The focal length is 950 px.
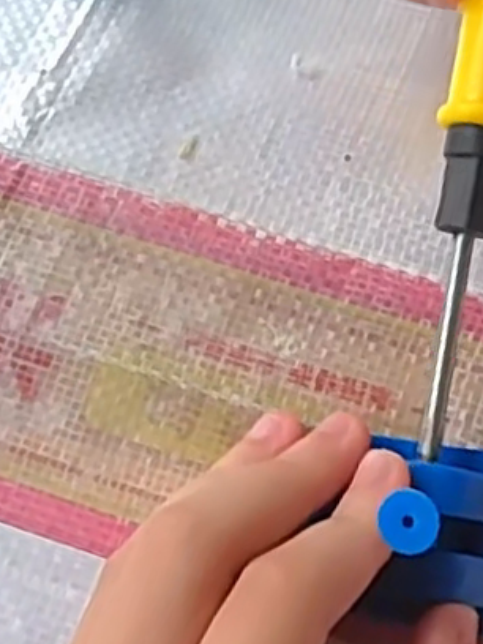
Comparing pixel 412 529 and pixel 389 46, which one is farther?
pixel 389 46

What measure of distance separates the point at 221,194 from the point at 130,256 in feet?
0.081

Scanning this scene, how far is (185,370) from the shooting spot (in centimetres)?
20.6

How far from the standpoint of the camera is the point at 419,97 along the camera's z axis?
219mm

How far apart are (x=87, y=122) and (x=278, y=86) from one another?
46 millimetres

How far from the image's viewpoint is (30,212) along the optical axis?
0.695ft

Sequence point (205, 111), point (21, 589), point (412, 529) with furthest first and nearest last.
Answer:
1. point (205, 111)
2. point (21, 589)
3. point (412, 529)

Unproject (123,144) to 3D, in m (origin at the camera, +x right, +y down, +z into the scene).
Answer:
(-0.027, -0.041, 0.216)

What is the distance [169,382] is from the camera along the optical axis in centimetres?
20.5

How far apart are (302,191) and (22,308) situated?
6.7cm

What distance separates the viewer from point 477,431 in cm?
20.2

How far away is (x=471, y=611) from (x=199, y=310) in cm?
7.9

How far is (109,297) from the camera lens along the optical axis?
0.209m

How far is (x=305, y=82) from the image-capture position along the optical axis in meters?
0.219

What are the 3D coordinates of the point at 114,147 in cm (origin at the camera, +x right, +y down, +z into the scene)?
(-2.9, -4.0, 21.5)

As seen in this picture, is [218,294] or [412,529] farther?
[218,294]

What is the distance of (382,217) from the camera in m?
0.212

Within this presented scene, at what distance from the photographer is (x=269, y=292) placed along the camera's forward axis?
0.208 meters

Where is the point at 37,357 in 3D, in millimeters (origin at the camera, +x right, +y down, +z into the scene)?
(-44, 7, 206)

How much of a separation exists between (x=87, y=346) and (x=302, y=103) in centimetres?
7.4

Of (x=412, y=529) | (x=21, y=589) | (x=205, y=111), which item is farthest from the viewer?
(x=205, y=111)

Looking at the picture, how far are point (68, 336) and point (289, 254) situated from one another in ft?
0.167
